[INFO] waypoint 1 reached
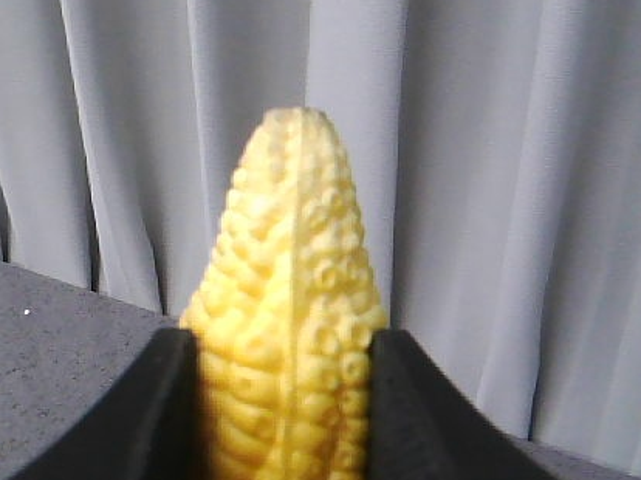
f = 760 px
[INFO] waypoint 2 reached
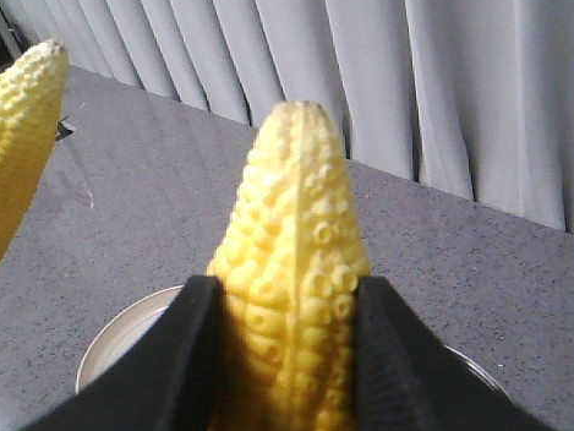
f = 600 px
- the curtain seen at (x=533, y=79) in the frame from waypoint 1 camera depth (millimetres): 491
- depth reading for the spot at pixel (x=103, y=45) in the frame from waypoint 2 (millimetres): 1407
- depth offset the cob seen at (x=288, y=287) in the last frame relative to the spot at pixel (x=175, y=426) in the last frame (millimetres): 36
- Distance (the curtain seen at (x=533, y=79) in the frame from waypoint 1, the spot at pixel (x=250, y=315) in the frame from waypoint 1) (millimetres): 427
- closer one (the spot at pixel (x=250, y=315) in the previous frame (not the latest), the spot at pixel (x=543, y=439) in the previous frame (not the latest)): spot at pixel (x=250, y=315) in the previous frame (not the latest)
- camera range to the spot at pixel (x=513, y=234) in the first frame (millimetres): 570
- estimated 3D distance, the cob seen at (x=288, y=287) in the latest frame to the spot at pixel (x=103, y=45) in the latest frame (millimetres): 1429
